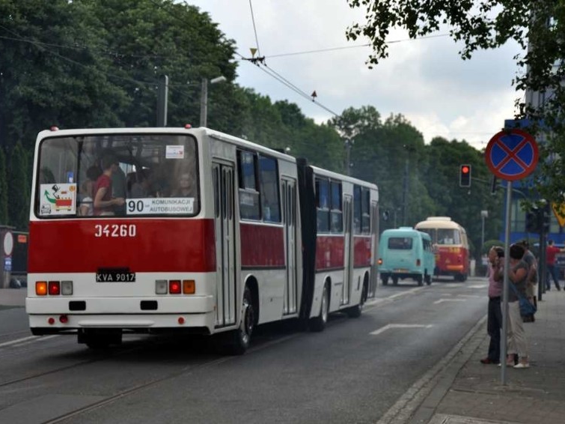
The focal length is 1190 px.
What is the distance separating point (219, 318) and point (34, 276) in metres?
2.39

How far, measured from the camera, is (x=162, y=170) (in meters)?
14.9

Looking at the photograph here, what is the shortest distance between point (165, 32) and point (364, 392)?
50.4 metres

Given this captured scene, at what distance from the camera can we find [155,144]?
15018 mm

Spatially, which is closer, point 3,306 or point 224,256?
point 224,256

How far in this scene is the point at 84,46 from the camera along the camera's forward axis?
52.2 m

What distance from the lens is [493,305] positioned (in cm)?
1602

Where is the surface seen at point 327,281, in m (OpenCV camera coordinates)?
(0.86, 1.32, 22.70)

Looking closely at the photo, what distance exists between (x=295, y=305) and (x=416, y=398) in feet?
26.0

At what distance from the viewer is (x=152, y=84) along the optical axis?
2290 inches

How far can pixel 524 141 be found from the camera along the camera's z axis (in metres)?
13.2

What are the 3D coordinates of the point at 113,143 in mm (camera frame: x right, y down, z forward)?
(-2164, -876, 15154)

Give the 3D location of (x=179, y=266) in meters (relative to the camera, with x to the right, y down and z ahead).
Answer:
(-1.26, 0.67, 14.61)

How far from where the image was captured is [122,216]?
14858mm

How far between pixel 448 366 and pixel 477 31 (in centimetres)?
463

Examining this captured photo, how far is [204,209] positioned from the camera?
48.4ft

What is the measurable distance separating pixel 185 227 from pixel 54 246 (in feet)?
5.55

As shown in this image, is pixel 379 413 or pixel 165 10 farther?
pixel 165 10

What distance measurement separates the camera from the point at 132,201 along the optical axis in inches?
586

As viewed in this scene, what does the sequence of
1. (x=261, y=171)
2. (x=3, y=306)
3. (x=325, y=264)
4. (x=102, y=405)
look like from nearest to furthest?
(x=102, y=405) → (x=261, y=171) → (x=325, y=264) → (x=3, y=306)

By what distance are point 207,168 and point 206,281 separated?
56.7 inches

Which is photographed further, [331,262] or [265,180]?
[331,262]

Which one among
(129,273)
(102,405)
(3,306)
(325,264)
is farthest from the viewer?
(3,306)
